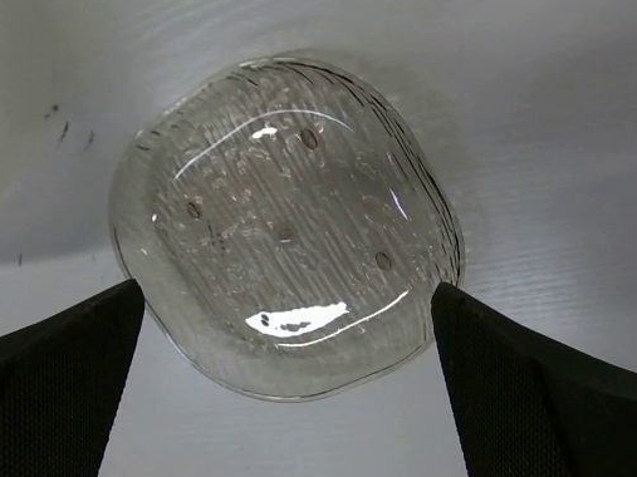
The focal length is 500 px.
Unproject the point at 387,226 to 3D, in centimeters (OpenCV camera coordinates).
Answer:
(3.0, -0.5, 21.4)

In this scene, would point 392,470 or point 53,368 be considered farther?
point 392,470

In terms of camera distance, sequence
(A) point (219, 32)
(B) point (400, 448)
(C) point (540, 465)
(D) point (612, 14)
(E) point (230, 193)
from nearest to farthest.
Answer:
1. (C) point (540, 465)
2. (D) point (612, 14)
3. (A) point (219, 32)
4. (E) point (230, 193)
5. (B) point (400, 448)

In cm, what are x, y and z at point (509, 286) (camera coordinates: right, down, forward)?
(8.1, 2.1, 21.2)

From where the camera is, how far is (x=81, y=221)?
0.245m

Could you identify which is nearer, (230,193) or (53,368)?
(53,368)

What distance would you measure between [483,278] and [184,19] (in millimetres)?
167

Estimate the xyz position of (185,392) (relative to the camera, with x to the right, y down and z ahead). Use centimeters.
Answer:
(-7.3, 8.4, 26.9)

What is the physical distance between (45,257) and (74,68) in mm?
102

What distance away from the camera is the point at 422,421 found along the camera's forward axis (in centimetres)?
24.4

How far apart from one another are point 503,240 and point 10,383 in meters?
0.180

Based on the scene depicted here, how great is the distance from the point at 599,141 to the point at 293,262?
13.4cm

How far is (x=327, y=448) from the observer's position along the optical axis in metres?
0.262

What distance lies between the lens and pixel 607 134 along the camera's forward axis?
0.606 feet

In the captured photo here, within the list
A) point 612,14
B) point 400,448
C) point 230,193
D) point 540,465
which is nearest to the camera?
point 540,465

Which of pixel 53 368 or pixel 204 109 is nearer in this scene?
pixel 53 368

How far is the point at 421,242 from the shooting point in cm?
21.3

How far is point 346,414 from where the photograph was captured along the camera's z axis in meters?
0.252

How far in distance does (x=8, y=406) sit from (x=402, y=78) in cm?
16.7

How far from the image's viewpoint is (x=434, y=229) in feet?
0.689

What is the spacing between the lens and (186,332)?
25.4 centimetres

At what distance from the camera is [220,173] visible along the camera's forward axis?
22.1 cm

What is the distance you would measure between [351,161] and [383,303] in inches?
2.63
